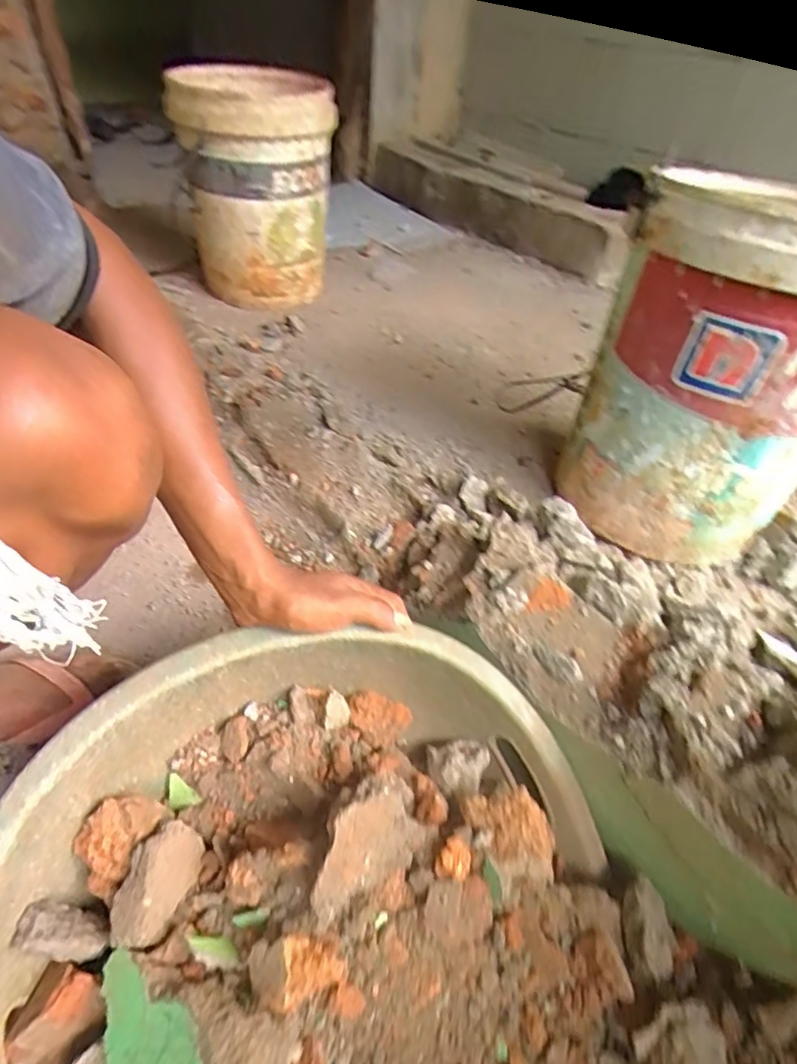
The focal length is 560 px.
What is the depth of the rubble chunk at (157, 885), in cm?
38.8
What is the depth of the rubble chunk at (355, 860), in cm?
37.7
